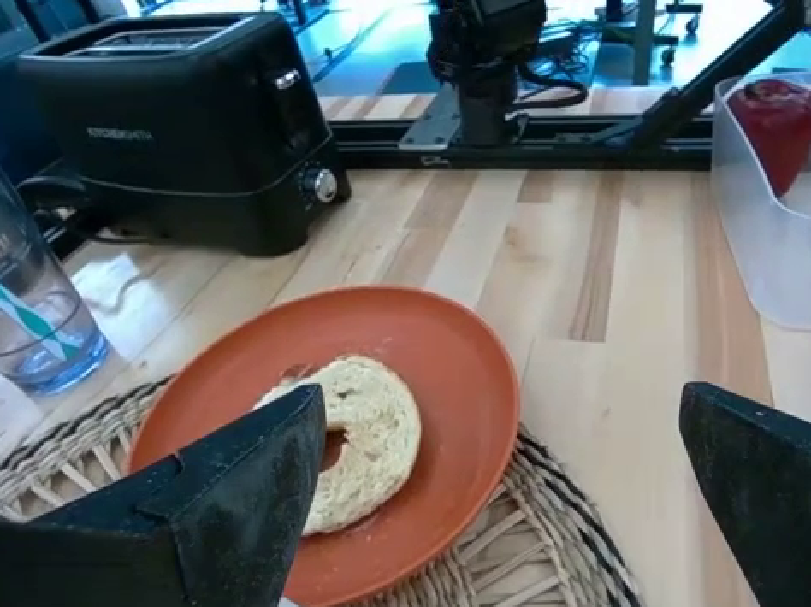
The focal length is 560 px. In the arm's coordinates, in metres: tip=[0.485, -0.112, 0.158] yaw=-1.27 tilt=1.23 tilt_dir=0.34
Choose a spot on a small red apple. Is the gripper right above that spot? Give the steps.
Small red apple: pixel (774, 127)
Spot straight below the gripper: below the picture
Offset right in the picture ~ 0.198 m
Offset up in the picture ~ 0.295 m
Picture right, in the arm's axes = (cos(yaw), sin(yaw)) = (cos(-1.27), sin(-1.27)) = (0.296, -0.955)
Picture up, in the arm's axes = (-sin(yaw), cos(yaw)) = (0.955, 0.296)
Move = offset right * picture right + offset up * picture up = 0.198 * (0.296, -0.955) + 0.295 * (0.955, 0.296) = (0.340, -0.102) m
Target = tip + move = (0.485, -0.112) + (0.340, -0.102) = (0.825, -0.214) m
Length of the move = sqrt(0.340**2 + (-0.102)**2) = 0.355 m
Lined up (within 0.02 m)? 0.355 >= 0.02, so no
